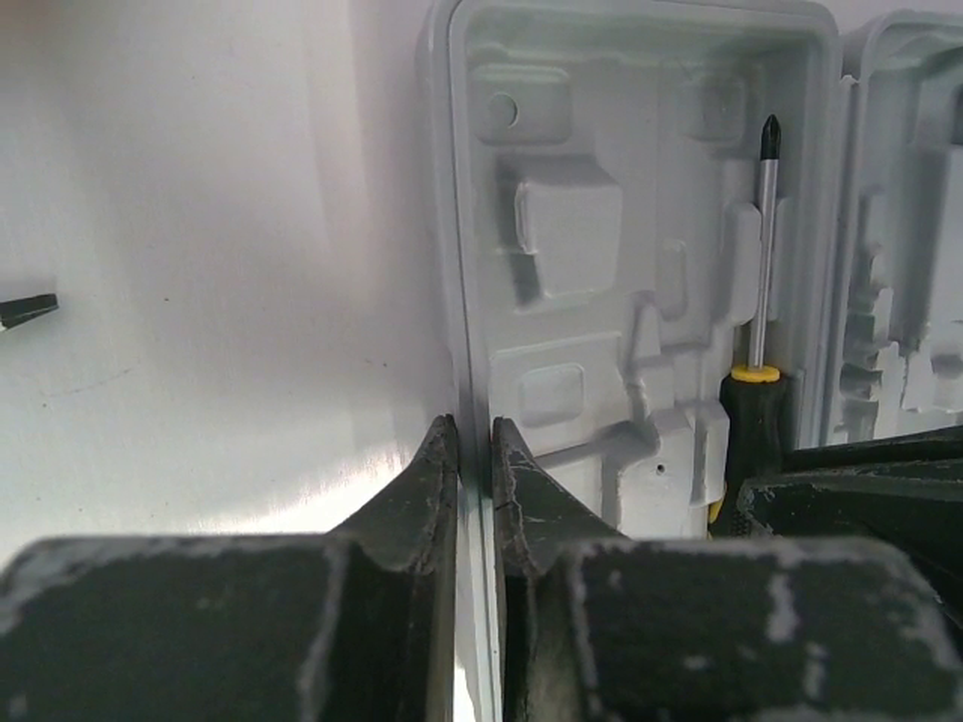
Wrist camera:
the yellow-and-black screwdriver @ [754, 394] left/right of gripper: right
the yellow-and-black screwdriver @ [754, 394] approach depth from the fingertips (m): 0.030
